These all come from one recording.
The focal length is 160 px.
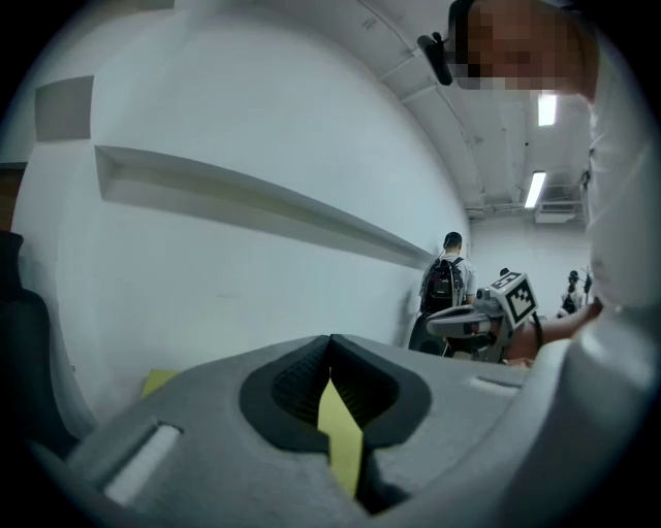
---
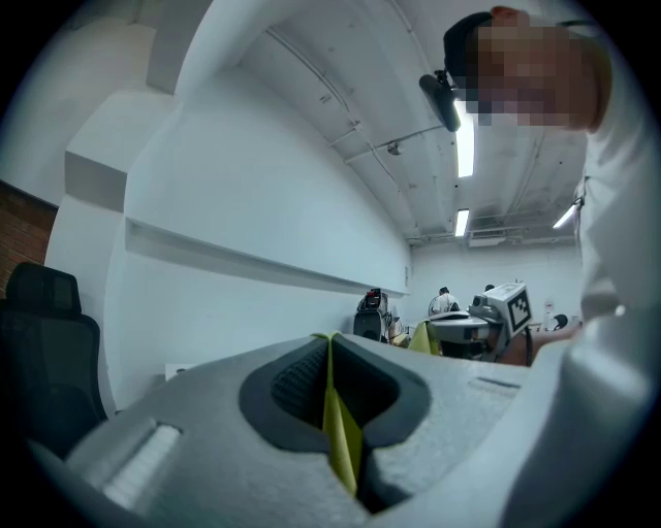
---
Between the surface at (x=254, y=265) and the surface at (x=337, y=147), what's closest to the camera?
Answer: surface at (x=254, y=265)
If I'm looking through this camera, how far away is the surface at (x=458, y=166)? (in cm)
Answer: 138.7
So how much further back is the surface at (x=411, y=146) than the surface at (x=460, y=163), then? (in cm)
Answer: 42.2
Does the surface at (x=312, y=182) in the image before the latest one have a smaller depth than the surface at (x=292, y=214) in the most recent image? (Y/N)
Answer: Y
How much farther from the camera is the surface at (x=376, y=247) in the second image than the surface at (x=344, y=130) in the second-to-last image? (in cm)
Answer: 181.3
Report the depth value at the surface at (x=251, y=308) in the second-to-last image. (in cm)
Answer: 60.7
